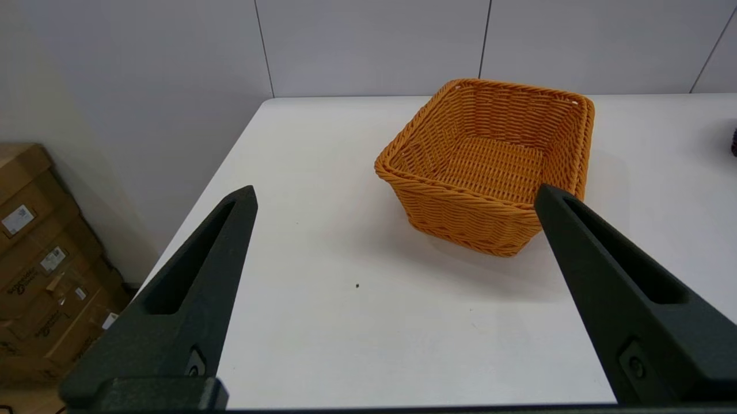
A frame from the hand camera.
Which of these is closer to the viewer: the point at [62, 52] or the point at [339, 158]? the point at [339, 158]
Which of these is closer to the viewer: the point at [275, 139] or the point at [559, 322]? the point at [559, 322]
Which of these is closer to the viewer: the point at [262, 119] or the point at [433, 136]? the point at [433, 136]
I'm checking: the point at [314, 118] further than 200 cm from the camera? no
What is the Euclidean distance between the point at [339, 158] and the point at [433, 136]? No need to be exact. 14 cm
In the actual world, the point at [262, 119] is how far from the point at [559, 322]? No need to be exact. 54 cm
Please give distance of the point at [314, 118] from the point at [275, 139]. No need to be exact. 9 cm
